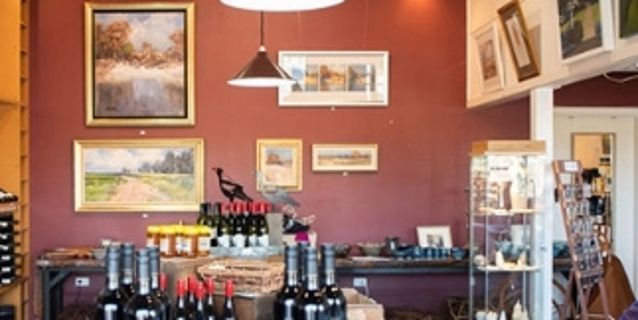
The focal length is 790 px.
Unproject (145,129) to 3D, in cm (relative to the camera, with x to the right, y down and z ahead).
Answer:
(-174, -31, 773)

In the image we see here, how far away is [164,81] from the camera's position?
773 centimetres

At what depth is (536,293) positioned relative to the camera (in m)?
6.04

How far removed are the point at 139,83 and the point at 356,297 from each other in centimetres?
439

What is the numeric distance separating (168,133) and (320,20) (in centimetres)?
189

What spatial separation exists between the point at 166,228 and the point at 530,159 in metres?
2.84

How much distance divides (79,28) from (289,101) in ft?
7.26

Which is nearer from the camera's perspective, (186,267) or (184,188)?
(186,267)

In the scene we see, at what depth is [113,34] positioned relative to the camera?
25.2ft

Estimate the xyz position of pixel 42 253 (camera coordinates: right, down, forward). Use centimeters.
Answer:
(-268, 91, 737)

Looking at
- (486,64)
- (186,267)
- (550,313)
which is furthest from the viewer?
(486,64)

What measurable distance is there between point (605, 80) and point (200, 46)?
160 inches

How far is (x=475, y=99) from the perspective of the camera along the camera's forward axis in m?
7.96

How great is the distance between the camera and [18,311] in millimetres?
7199

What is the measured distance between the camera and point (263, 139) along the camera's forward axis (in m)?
7.88

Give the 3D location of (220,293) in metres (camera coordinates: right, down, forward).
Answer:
(-0.45, 0.61, 3.55)

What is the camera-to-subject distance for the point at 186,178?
305 inches

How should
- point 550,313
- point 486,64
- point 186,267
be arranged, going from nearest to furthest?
1. point 186,267
2. point 550,313
3. point 486,64

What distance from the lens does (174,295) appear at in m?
3.96

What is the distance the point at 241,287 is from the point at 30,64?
506 centimetres

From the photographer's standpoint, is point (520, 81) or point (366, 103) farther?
point (366, 103)

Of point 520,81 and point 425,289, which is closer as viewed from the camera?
point 520,81

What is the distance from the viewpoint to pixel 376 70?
318 inches
